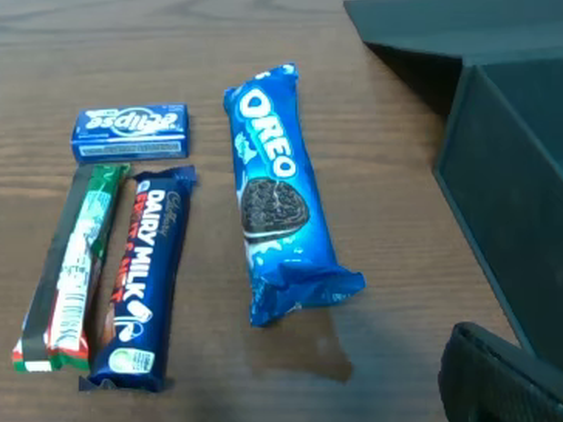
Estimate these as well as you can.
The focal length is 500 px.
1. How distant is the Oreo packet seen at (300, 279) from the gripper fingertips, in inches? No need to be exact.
approximately 6 in
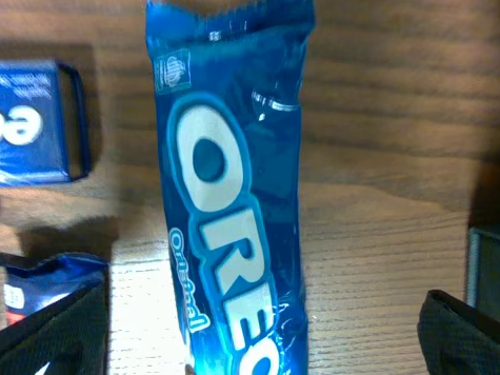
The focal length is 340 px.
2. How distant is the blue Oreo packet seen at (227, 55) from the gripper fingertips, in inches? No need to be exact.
approximately 3 in
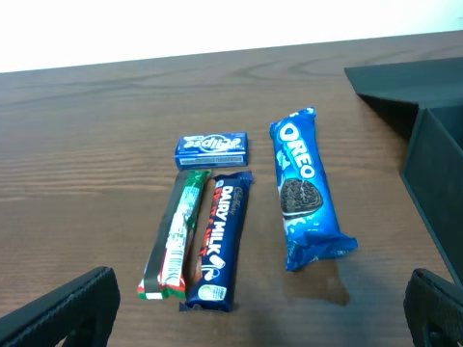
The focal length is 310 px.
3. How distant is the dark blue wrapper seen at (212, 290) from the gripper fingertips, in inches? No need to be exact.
approximately 6 in
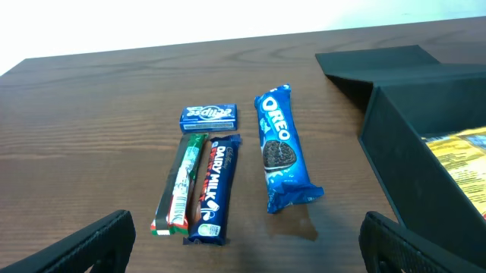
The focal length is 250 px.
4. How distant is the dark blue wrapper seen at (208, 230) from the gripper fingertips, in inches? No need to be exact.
approximately 6 in
